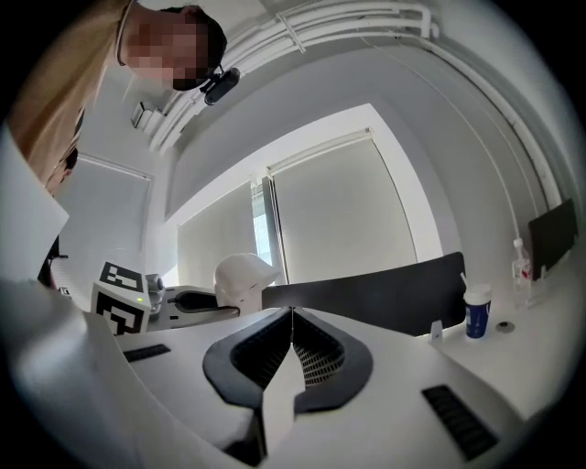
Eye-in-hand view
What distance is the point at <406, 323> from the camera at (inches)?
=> 12.3 in
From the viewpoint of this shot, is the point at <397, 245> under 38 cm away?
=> no
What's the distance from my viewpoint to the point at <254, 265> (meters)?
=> 0.200 m
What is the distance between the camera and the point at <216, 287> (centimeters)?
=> 18.8 cm
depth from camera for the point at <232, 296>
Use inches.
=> 7.1 in
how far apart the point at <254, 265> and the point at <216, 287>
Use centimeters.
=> 6.9 cm
